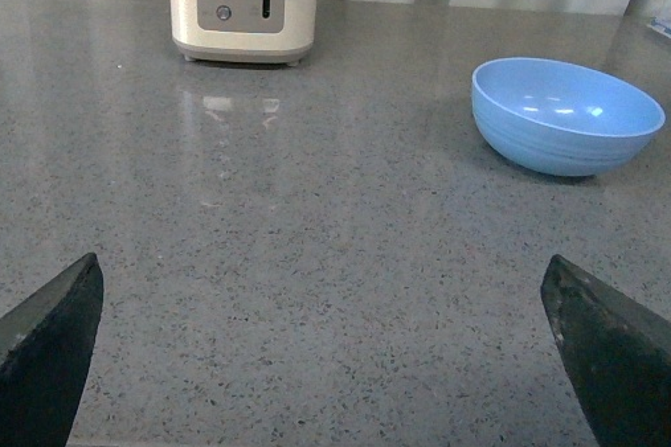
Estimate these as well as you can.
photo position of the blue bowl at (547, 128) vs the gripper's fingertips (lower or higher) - Higher.
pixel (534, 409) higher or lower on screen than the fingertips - Lower.
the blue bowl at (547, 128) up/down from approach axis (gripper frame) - Down 86 millimetres.
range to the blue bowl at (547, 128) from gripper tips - 308 millimetres.
